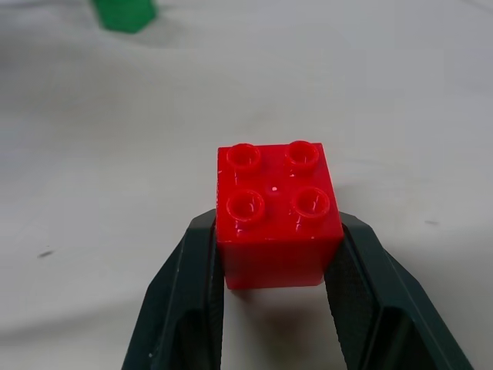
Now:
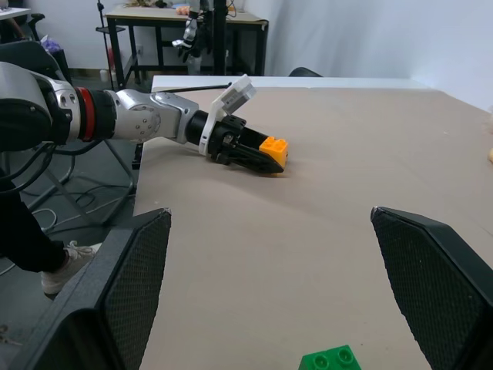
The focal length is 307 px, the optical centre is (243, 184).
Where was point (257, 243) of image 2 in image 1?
[72, 33]
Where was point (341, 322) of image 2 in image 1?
[159, 84]
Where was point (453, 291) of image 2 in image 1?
on the gripper
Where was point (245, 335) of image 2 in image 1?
[22, 123]
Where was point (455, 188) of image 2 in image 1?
out of view
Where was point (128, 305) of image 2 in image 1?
on the gripper
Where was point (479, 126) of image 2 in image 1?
out of view
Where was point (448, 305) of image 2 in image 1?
on the gripper
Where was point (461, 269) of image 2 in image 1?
on the gripper
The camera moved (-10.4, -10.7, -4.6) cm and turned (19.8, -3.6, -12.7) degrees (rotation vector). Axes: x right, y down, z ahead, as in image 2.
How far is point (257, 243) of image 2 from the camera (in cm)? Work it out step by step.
Same point in image 1: (72, 33)
Lens distortion: small
With the camera's turn undone = (72, 33) rotated by (-19.8, 3.6, 12.7) degrees = (135, 125)
Parallax in x = 135 − 257 = -122 px
Pixels from centre = 135 − 243 = -108 px
Depth = (focal length × move right − pixels from centre × move ahead) / parallax = (307 × (-10.4) − (-108) × (-4.6)) / (-122) = (-3192.8 − 496.8) / (-122) = -3689.6 / (-122) = 30.2 cm
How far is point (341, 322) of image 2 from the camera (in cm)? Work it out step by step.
Same point in image 1: (159, 84)
Lens distortion: small
With the camera's turn undone = (159, 84) rotated by (-19.8, 3.6, 12.7) degrees = (195, 181)
Parallax in x = 195 − 341 = -146 px
Pixels from centre = 195 − 243 = -48 px
Depth = (focal length × move right − pixels from centre × move ahead) / parallax = (307 × (-10.4) − (-48) × (-4.6)) / (-146) = (-3192.8 − 220.8) / (-146) = -3413.6 / (-146) = 23.4 cm
